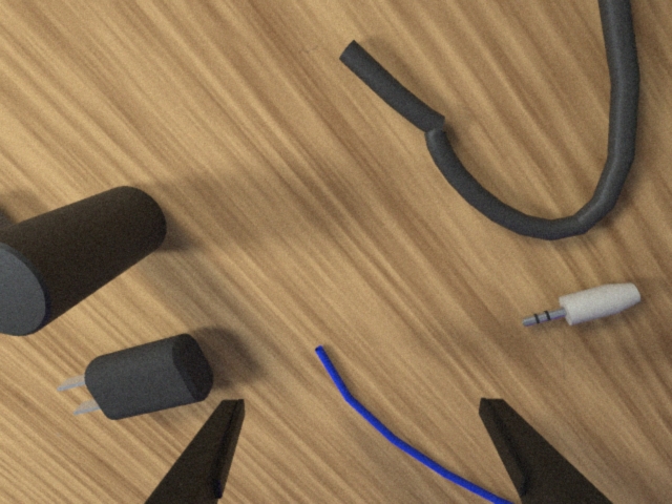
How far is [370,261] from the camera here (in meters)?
0.146

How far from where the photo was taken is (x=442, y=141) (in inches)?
4.82

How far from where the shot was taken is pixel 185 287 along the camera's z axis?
0.522 feet

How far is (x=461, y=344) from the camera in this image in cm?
15.4

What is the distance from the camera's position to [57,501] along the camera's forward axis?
0.710 ft

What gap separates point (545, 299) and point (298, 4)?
12.3 centimetres

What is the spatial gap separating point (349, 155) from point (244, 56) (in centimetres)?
4.4

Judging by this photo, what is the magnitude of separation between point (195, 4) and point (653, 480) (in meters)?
0.238

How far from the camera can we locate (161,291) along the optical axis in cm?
16.1

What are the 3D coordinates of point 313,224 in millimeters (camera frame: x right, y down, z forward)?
(-8, -10, 143)

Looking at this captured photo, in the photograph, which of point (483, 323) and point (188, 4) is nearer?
point (188, 4)

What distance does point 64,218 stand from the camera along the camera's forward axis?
0.112 meters

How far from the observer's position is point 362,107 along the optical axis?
12.8 cm

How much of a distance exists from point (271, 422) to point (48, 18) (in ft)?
0.544

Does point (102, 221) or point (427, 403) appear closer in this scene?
point (102, 221)

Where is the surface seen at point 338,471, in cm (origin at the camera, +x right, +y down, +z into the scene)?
(0.1, 9.8, 18.5)

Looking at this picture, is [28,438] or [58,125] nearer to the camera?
[58,125]
